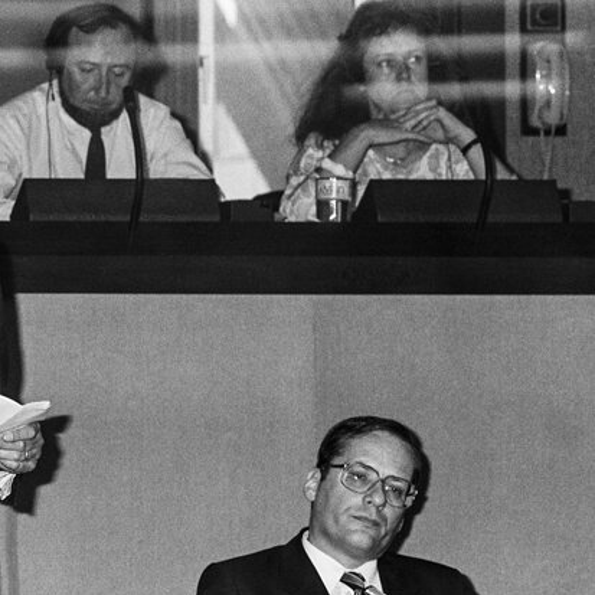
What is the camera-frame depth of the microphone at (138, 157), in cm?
753.9
